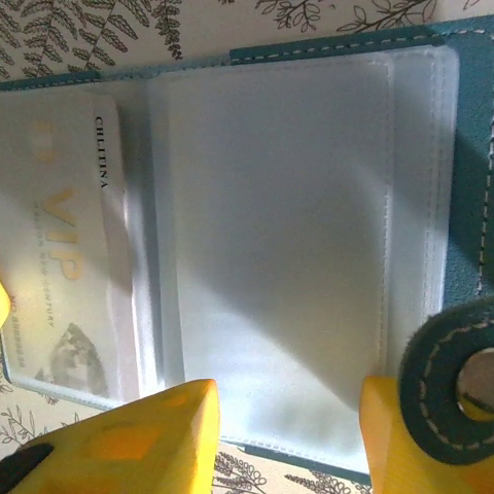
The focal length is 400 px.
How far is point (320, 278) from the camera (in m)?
0.09
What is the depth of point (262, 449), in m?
0.10
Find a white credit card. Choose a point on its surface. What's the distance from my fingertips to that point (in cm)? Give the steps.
Where the fingertips would meet: at (292, 399), depth ≈ 9.3 cm
White credit card: at (51, 198), depth ≈ 11.2 cm
Forward = object depth - fingertip depth = 11.2 - 9.3 = 1.9 cm
Right of the fingertips ≈ -6.7 cm
Down from the fingertips ≈ -4.9 cm
Straight-line distance = sqrt(forward^2 + right^2 + down^2) = sqrt(1.9^2 + (-6.7)^2 + (-4.9)^2) = 8.5 cm
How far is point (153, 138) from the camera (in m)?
0.10
